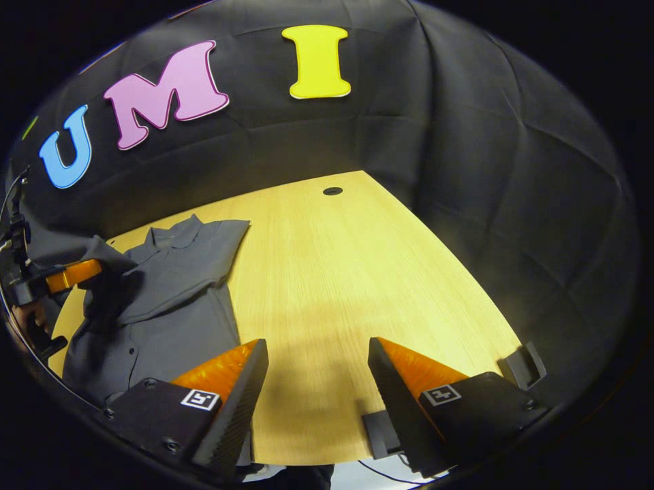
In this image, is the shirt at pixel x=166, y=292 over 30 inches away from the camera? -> No.
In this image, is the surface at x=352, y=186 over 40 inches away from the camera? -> No.
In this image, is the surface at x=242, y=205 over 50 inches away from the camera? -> No.
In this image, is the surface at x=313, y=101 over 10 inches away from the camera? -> Yes.
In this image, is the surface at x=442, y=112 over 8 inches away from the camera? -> Yes.
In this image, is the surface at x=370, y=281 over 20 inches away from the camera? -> No.
